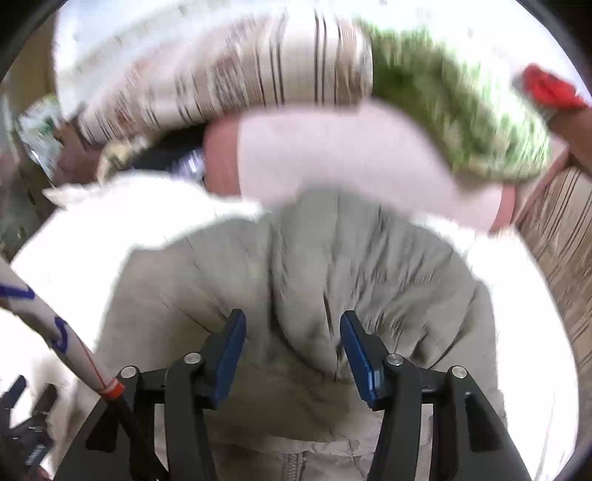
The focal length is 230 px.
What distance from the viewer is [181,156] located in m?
0.482

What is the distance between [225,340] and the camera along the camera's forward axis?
0.277 feet

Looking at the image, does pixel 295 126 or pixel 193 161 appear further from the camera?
pixel 193 161

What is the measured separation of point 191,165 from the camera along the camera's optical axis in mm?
487

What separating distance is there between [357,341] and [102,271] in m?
0.398

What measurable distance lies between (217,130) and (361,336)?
0.490 meters

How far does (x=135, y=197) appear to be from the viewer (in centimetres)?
40.3

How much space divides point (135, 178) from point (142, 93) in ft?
0.692

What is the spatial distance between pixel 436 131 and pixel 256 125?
0.386 metres

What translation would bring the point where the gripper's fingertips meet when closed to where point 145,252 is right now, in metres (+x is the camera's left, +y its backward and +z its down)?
(0.170, -0.094, -0.040)

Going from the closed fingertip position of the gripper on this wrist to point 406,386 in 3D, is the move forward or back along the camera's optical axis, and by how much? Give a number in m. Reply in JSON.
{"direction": "back", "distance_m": 0.071}

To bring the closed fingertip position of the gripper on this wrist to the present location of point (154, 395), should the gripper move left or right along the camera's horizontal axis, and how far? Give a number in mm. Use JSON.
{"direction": "left", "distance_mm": 52}

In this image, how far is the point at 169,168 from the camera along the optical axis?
0.477 meters

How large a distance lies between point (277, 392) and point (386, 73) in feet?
2.196

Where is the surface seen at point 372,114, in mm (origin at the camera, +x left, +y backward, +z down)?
(-170, -396, -302)

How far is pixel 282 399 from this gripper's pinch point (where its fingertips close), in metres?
0.060

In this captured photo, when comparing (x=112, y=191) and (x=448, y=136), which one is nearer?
(x=448, y=136)

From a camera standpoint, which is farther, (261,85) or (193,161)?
(193,161)

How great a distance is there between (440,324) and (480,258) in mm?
356

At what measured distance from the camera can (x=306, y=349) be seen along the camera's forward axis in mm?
145

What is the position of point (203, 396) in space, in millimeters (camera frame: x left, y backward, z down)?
(29, -59, 45)

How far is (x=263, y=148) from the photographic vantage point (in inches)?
16.00

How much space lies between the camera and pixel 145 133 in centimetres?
42.4

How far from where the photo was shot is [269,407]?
0.410 feet

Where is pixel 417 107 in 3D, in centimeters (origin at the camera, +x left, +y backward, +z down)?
(-29.3, -39.2, -34.8)
